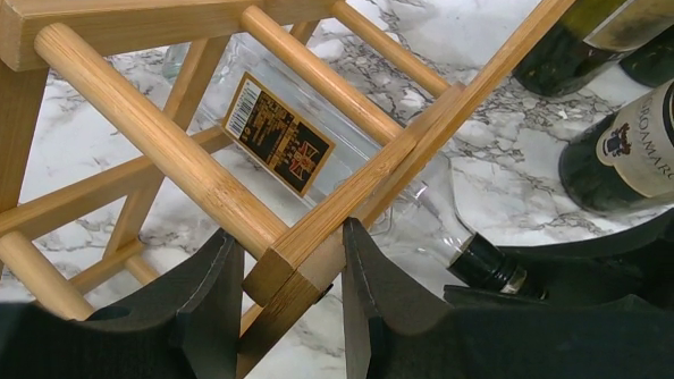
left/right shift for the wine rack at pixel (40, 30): left by 74 millimeters
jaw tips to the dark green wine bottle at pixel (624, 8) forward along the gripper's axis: 166 millimeters
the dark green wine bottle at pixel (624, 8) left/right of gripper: right
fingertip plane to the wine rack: 35 millimeters
